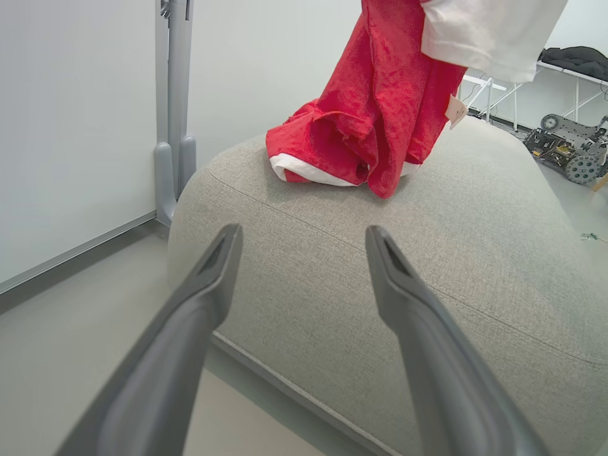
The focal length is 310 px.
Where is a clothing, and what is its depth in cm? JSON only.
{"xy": [486, 35], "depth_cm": 26.5}
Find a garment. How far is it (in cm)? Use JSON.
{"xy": [357, 138], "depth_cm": 31.9}
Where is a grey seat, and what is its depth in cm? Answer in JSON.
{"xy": [472, 216], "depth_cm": 37.1}
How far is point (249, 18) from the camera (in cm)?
68.6
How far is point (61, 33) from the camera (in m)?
0.397
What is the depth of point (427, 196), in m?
0.387
